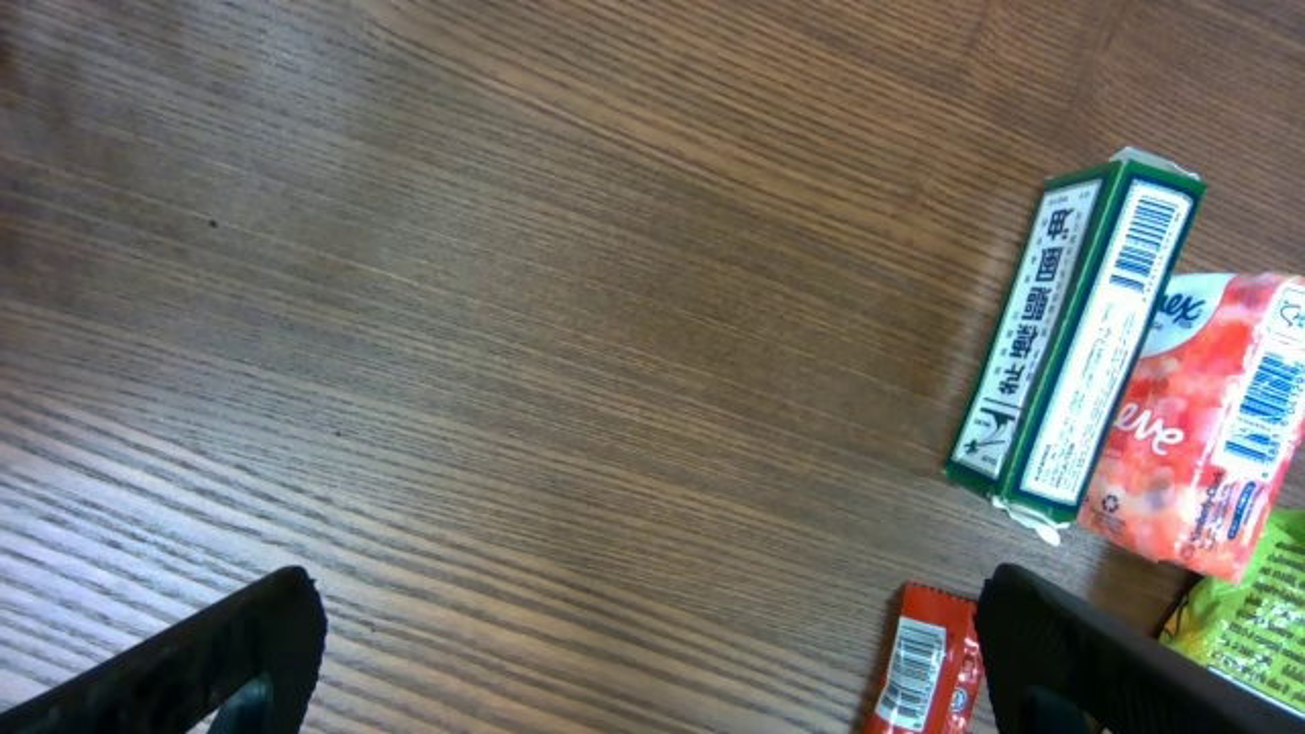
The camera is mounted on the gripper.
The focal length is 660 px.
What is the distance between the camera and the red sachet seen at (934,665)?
~20.4 cm
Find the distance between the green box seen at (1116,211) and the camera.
~16.6 cm
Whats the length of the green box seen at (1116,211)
~9.6 cm
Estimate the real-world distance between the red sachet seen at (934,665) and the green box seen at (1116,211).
~14.0 cm
